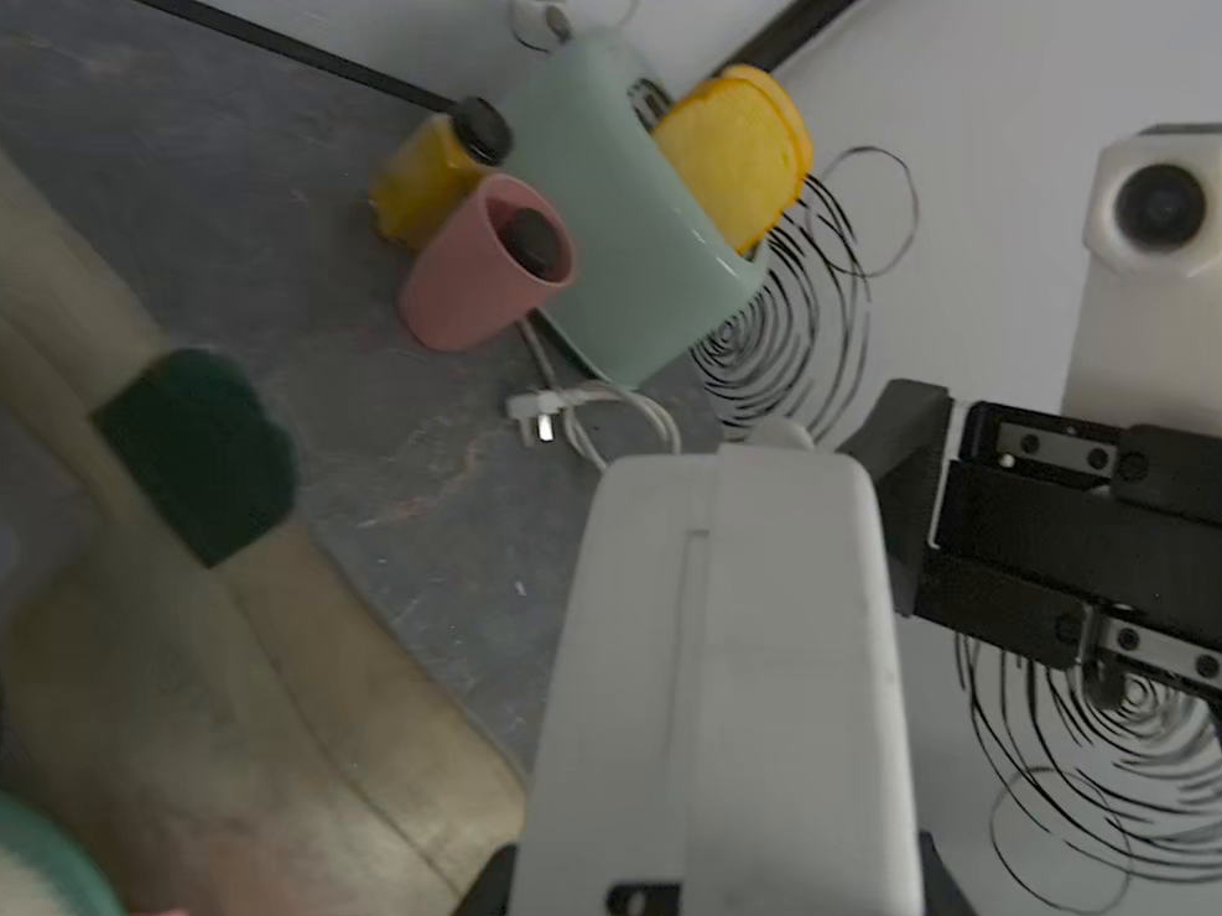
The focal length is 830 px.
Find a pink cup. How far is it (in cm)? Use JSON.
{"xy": [472, 290], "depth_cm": 52.2}
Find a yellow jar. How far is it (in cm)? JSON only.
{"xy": [456, 151], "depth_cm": 53.7}
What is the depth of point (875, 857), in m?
0.078
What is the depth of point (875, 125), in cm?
83.1
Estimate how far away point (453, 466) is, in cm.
53.2
